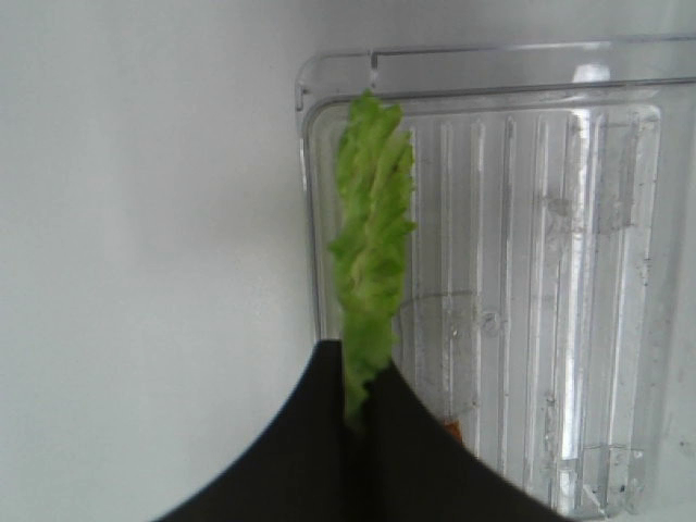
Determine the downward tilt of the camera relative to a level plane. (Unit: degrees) 74
